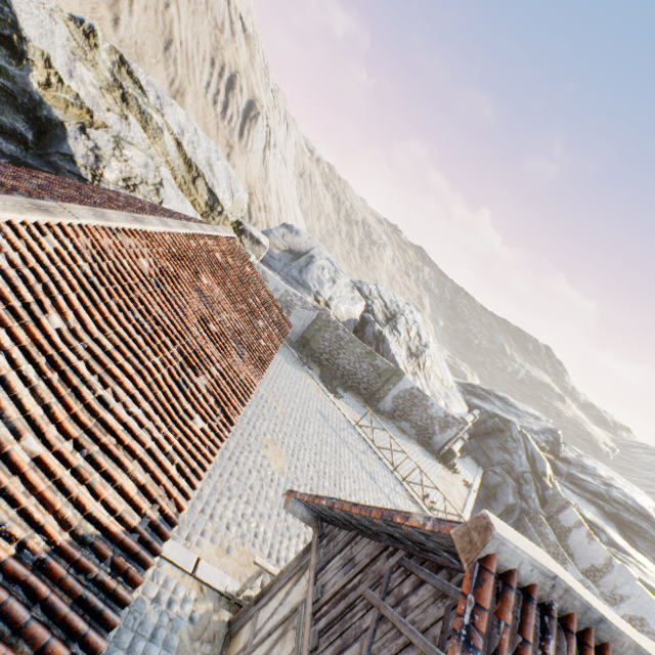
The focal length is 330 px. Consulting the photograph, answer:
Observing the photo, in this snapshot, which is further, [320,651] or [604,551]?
[604,551]

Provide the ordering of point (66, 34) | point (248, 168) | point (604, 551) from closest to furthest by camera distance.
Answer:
point (66, 34) < point (604, 551) < point (248, 168)

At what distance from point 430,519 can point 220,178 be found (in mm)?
19978

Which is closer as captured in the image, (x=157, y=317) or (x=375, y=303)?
(x=157, y=317)

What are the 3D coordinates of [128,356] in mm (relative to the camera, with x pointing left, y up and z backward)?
(2816, -413, -4633)

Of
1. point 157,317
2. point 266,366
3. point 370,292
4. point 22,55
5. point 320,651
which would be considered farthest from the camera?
point 370,292

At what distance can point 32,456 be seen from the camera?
2998mm

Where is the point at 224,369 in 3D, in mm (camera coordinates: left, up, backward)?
(2136, -882, -6801)

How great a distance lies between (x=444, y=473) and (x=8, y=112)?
26807 mm

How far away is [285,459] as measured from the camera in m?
11.5

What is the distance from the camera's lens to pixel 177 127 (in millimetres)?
16266

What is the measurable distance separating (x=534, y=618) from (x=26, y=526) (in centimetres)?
389

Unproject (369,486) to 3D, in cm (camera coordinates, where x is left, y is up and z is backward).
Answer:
(-179, -669, -1377)

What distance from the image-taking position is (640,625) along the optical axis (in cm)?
1859

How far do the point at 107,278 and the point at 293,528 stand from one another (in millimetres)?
8026

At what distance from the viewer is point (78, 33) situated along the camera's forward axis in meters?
13.2

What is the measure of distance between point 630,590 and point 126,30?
5439 cm

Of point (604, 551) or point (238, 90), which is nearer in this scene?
point (604, 551)

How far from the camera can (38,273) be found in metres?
4.04

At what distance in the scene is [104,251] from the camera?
5.37 meters

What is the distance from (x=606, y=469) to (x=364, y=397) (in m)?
33.9

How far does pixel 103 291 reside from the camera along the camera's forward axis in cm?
494

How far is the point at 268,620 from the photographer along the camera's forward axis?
5328 mm
